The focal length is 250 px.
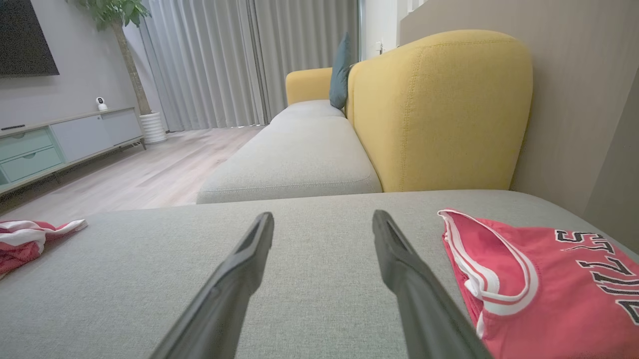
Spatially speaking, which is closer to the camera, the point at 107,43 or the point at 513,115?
the point at 513,115

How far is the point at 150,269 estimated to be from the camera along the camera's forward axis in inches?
13.54

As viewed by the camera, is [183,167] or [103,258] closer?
[103,258]

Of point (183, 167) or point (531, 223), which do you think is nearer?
point (531, 223)

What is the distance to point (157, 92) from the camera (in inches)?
141.86

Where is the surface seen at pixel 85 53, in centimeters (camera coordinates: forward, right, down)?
(247.4, -249.2, -156.0)

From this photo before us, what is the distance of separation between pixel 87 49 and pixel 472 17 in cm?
360.1

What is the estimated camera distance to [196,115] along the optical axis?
148.55 inches

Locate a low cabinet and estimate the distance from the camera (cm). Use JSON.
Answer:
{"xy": [65, 142], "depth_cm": 195.5}

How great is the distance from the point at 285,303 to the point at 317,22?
3.85m

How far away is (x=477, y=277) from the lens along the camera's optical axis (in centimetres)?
23.8

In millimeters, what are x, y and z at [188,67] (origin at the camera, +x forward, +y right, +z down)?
(3463, -1873, -1904)

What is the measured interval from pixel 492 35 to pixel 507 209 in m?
0.38

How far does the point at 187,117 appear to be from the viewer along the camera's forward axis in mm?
3783

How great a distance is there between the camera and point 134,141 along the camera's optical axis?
2.72m

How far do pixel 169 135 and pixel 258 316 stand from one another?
4.18 m

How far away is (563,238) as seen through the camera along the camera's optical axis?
0.30m

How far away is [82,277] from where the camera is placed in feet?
1.12
